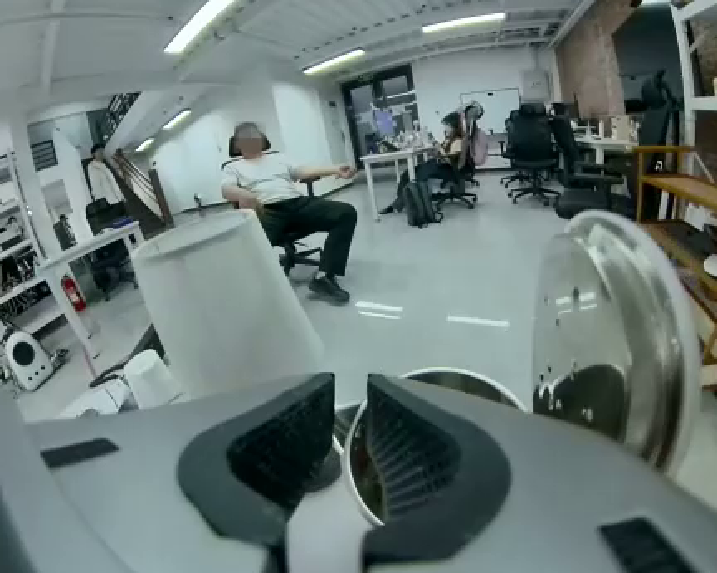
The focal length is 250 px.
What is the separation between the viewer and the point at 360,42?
307.6 centimetres

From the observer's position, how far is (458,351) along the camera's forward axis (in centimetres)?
109.5

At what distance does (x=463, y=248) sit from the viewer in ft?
6.337

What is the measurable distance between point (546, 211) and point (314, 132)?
14.315ft

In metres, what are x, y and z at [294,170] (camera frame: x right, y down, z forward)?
(-0.472, -0.846, 1.674)

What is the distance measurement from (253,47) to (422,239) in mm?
4069

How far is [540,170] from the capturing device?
2361mm

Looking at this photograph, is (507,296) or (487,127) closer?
(507,296)

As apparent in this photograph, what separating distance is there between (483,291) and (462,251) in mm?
569

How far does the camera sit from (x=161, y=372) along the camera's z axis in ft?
1.541

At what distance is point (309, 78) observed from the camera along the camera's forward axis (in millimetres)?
4015

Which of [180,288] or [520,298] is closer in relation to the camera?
[180,288]

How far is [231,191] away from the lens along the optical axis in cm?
151.9

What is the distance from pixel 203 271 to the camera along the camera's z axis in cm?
15.9

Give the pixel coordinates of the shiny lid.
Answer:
[608, 331]

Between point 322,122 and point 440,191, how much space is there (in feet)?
10.307

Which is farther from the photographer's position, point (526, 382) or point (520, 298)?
point (520, 298)

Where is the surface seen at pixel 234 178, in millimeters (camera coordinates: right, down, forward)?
(-890, -756, 1568)
